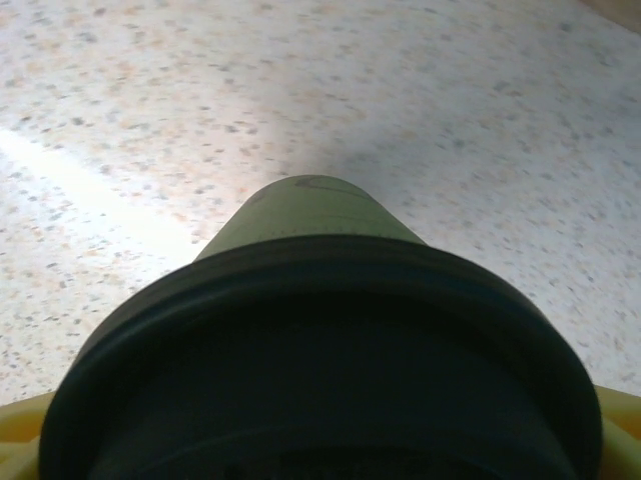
<question>For this image, determine the depth of the spot at (120, 129).</question>
<answer>18.3 centimeters from the camera.</answer>
<question>Is the spot at (446, 287) nearer to the camera than the spot at (544, 96), or the other way round?</question>
<answer>The spot at (446, 287) is in front.</answer>
<question>The spot at (446, 287) is how far from the spot at (120, 129)?</question>
<answer>That's roughly 18.1 centimeters.</answer>
